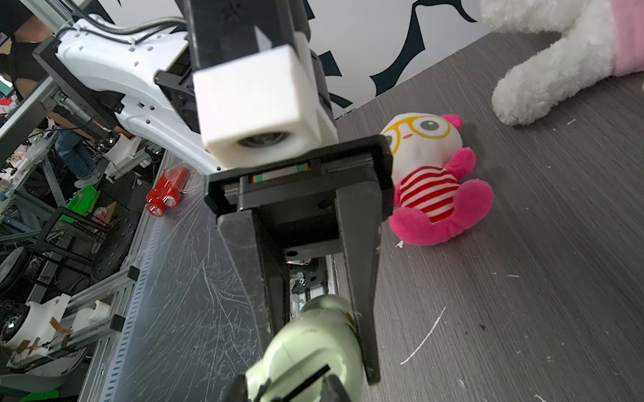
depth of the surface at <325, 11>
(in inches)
Approximately 23 inches
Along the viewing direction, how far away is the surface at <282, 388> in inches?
Approximately 4 inches
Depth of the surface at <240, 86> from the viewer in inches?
Approximately 3 inches
